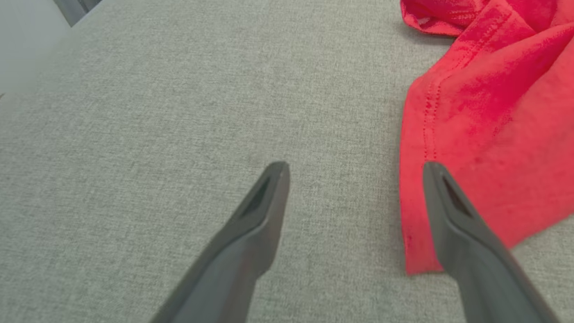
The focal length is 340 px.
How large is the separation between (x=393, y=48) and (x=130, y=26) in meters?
0.211

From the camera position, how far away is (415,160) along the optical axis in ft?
0.534

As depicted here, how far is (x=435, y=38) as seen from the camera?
23.2 cm

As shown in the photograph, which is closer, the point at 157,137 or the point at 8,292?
the point at 8,292

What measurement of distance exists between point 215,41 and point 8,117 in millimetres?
143

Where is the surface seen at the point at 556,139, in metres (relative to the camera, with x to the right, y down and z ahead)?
(0.124, -0.010, 0.137)

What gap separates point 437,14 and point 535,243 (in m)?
0.162

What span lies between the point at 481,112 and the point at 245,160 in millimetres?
131

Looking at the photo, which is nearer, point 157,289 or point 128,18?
point 157,289

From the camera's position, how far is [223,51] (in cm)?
24.9

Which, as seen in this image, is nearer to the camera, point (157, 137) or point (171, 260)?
point (171, 260)

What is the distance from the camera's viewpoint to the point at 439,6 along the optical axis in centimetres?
21.7

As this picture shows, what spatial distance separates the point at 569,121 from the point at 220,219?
0.568 feet

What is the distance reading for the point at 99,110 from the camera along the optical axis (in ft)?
0.758

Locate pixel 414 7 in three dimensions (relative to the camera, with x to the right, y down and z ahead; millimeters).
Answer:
(89, -109, 226)

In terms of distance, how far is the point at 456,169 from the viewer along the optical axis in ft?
0.502

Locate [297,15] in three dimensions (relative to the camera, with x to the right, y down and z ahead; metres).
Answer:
(0.008, -0.115, 0.266)

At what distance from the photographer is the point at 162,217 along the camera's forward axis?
0.179 meters

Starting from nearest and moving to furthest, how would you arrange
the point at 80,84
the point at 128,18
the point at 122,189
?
the point at 122,189, the point at 80,84, the point at 128,18

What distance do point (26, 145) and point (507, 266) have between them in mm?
257

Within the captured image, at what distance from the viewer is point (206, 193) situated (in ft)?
0.602

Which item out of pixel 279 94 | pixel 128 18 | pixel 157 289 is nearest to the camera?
pixel 157 289

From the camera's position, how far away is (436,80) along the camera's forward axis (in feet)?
0.605
